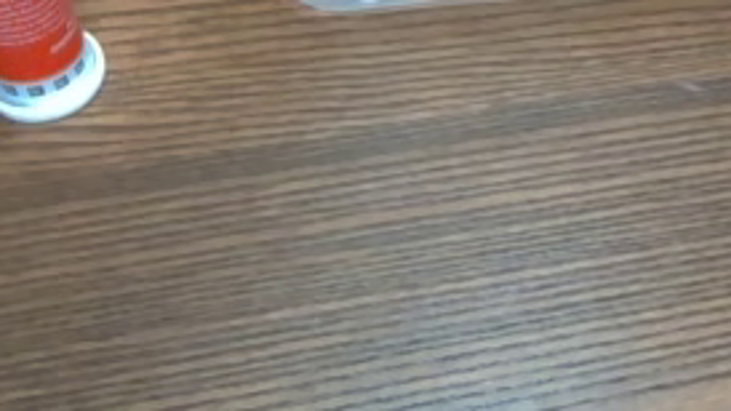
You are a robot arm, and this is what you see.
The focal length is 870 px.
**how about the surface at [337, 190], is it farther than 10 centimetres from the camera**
yes

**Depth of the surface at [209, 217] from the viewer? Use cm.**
23.0 centimetres from the camera.

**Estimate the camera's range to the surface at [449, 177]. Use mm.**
Close to 238 millimetres.

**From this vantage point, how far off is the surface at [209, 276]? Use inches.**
Maybe 8.7 inches.

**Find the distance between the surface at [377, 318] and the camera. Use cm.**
Depth: 21.6 centimetres.

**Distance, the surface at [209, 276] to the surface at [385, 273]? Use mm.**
Looks like 44 millimetres.

